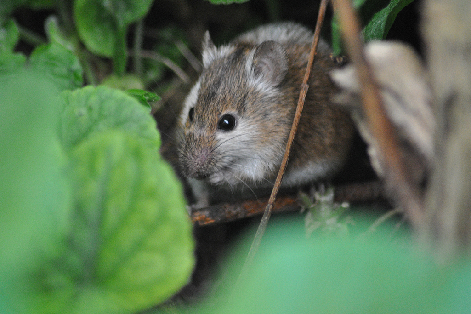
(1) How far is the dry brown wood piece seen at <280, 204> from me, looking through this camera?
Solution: 250 mm
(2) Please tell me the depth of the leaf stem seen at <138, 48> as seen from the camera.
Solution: 307 mm
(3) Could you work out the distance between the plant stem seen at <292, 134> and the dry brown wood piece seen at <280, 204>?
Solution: 41 mm
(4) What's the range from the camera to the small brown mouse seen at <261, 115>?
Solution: 258 mm
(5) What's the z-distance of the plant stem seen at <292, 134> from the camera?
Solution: 220 mm
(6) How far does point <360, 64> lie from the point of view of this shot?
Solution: 158 mm
